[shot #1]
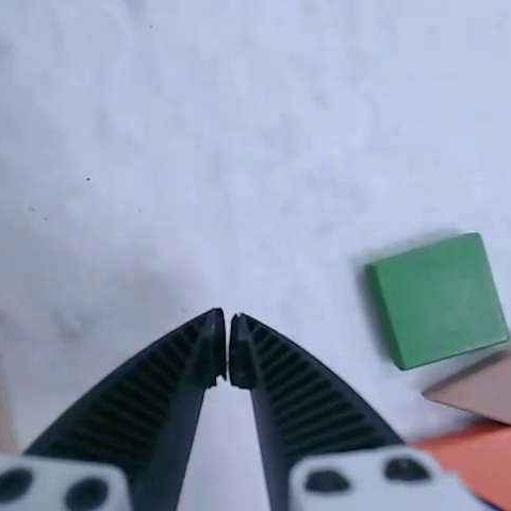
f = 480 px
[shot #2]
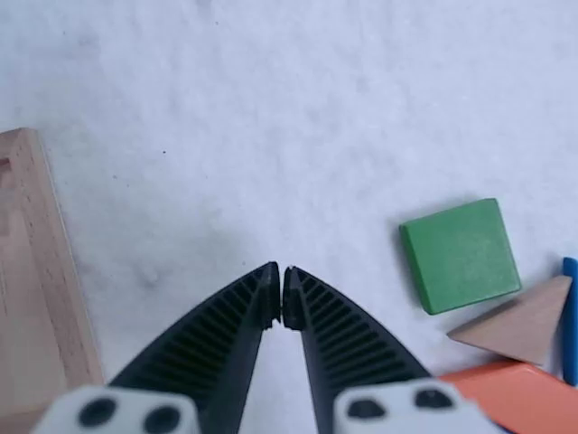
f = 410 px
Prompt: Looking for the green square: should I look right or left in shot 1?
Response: Right.

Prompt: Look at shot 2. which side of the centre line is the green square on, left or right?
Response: Right.

